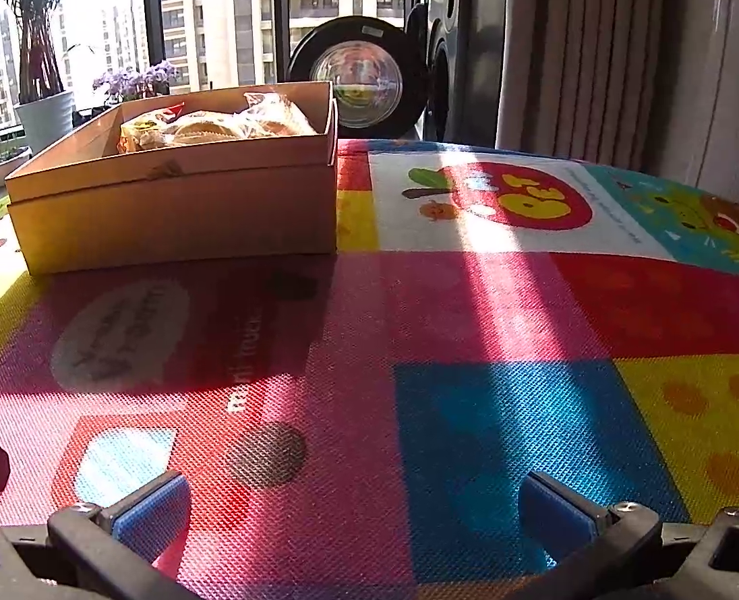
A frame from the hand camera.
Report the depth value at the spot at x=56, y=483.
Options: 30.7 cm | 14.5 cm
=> 14.5 cm
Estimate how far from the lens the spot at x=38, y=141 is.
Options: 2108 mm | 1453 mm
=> 2108 mm
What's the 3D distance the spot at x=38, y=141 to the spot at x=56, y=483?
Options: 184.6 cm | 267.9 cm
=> 267.9 cm
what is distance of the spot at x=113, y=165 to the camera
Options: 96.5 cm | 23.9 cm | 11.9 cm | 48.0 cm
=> 23.9 cm
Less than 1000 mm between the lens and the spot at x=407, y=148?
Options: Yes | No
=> Yes
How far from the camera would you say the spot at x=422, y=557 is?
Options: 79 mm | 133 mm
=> 133 mm
